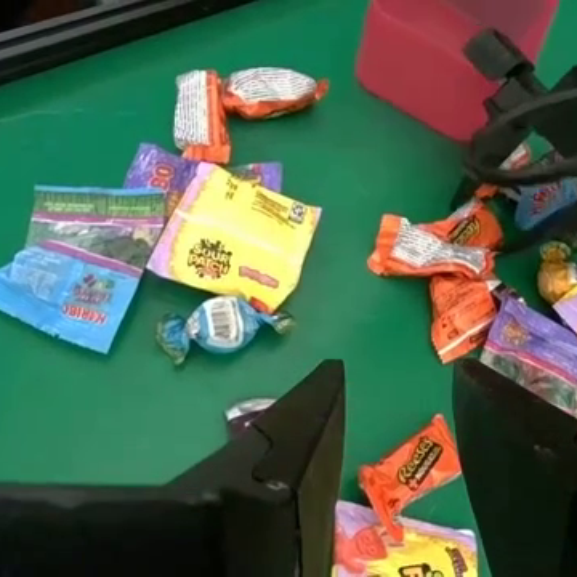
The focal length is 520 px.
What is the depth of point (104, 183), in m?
0.31
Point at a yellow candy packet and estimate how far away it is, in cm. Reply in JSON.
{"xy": [229, 250], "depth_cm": 29.2}
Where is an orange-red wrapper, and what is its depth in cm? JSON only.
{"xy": [419, 467], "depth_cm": 27.0}
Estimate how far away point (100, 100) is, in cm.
33.5
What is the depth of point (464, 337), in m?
0.32
